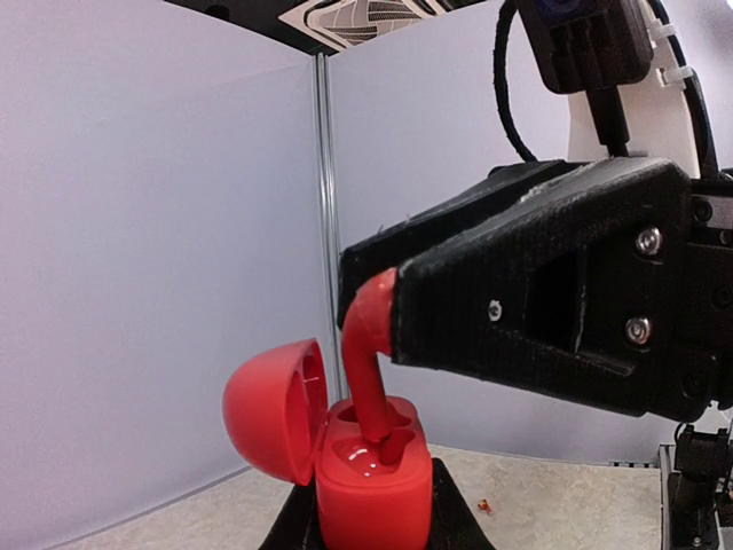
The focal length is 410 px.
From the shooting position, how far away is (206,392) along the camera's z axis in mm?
690

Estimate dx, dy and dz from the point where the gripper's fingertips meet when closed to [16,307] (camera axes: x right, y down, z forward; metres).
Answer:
(-0.500, -0.006, 0.327)

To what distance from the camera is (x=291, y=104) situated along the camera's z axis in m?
0.889

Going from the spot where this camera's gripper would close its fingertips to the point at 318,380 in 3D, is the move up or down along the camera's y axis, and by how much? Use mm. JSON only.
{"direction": "up", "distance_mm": 27}

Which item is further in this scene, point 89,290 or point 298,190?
point 298,190

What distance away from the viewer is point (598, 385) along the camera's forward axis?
79mm

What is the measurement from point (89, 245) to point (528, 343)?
647mm

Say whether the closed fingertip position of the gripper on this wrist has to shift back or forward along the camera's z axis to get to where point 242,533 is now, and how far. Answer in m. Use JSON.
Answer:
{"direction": "forward", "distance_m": 0.401}

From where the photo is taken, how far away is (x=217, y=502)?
1.893 ft

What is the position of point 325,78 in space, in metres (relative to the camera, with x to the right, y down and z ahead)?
(-0.108, -0.511, 0.961)

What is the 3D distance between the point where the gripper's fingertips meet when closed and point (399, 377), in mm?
839

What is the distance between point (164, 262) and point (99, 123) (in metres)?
0.265

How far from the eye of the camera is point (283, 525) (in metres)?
0.061

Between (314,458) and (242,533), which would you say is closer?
(314,458)

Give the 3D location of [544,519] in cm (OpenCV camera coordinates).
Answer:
(25.3, 34.9, 46.9)

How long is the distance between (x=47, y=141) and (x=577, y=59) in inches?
26.23

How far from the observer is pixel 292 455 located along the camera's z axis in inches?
2.44

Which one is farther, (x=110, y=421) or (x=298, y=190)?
(x=298, y=190)

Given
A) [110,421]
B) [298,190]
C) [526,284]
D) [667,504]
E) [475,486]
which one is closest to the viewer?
[526,284]

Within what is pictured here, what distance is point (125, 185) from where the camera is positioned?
0.571m

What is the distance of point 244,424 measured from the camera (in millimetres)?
64

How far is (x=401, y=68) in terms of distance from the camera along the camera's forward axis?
2.757 feet

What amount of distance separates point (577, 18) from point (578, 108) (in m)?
0.034

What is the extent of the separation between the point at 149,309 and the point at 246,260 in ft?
0.760

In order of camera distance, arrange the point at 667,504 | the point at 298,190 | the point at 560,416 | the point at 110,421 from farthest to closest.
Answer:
the point at 298,190, the point at 560,416, the point at 110,421, the point at 667,504

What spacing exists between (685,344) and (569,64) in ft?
0.285

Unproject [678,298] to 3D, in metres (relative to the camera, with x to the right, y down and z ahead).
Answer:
(0.075, 0.005, 0.077)
